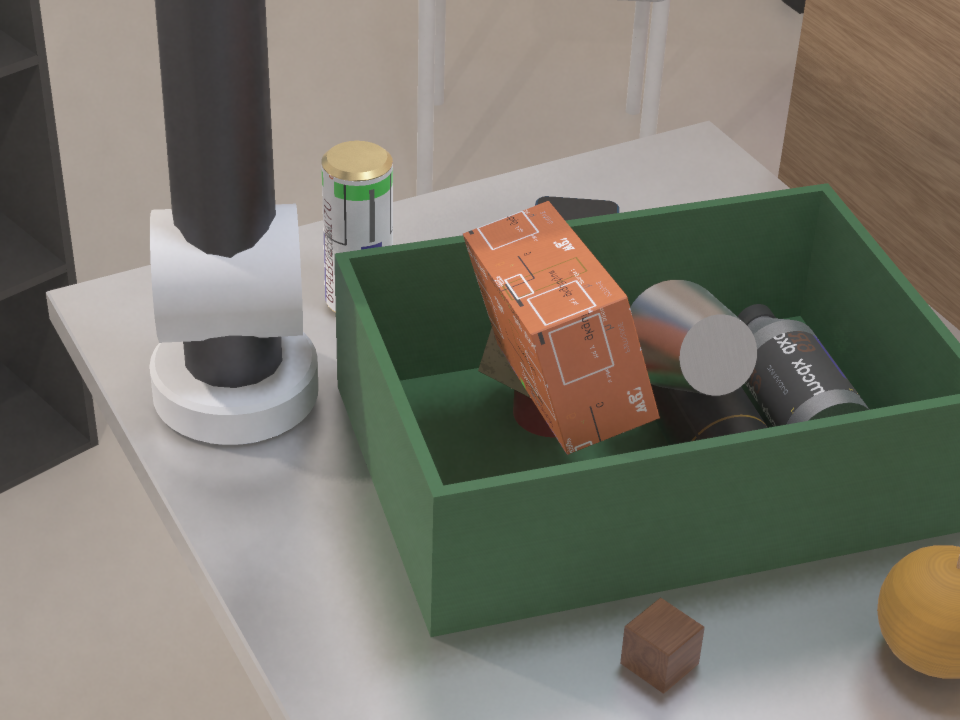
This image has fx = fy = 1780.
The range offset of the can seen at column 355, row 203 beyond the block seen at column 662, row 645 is 236 mm.
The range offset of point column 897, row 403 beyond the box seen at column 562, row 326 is 209 mm.
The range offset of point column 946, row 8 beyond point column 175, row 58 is 331 mm.
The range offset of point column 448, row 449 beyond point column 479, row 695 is 174 mm.
